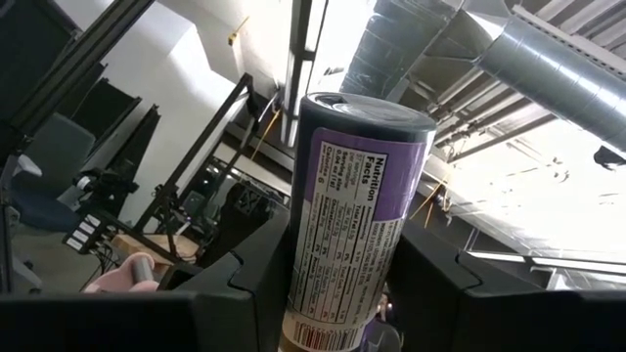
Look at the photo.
[request] What's the z-distance of the spot at pixel x=622, y=122 from the camera, in feet? Roughly is fine. Leave out the unit.
[reply] 6
[request] Figure out whether the spot at pixel x=65, y=288 or the bottle near x=348, y=215 is nearer the camera.
[reply] bottle near x=348, y=215
[request] What's the distance to the spot at pixel x=500, y=52 from the camera position, in feet? Roughly is fine. Leave out the unit.
[reply] 6
[request] Tell me how far into the scene the spot at pixel x=54, y=231 sits, measured from the camera. In feet, please. Roughly is fine. Leave out the unit.
[reply] 7
[request] I wonder if the spot at pixel x=77, y=22 is further away from the camera than the spot at pixel x=389, y=195. Return a boolean.
[reply] true
